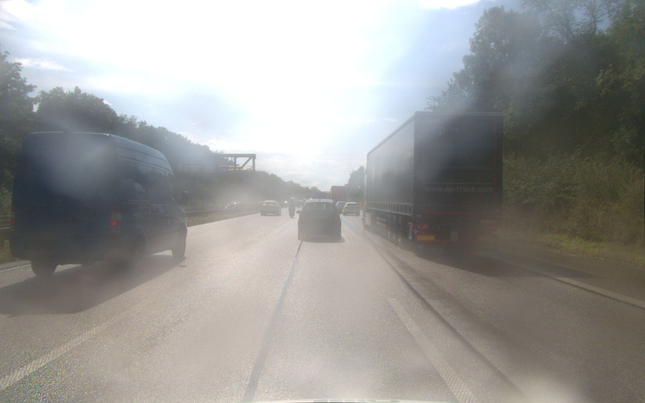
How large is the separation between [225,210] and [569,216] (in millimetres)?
29248

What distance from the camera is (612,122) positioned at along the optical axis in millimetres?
29657

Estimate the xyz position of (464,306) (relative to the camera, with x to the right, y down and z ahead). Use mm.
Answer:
(2049, 1537, 8105)

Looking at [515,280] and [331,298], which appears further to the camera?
[515,280]

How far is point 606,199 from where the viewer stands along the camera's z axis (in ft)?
75.5

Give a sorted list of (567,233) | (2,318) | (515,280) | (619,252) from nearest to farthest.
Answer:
(2,318)
(515,280)
(619,252)
(567,233)

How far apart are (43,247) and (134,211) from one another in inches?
74.4

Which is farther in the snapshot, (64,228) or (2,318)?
(64,228)

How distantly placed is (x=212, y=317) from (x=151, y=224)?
501 centimetres

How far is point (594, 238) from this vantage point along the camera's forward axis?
71.8 feet

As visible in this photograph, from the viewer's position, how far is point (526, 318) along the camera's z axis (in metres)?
7.24

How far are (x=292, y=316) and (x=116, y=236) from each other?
406 centimetres

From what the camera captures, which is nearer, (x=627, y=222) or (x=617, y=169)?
(x=627, y=222)

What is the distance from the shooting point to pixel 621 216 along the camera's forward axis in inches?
833

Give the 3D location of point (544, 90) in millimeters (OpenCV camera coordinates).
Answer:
(13027, -6158, 32662)

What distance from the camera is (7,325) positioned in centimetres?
651

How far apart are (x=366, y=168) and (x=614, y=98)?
16045 millimetres

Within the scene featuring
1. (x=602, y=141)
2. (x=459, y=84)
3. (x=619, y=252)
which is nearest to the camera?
(x=619, y=252)

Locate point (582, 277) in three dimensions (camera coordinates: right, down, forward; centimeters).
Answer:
(526, 156, 1122)

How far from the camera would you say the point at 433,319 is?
7.05m

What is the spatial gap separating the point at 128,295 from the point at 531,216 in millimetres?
25082

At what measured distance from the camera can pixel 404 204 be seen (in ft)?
55.9

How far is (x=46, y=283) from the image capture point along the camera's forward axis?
374 inches
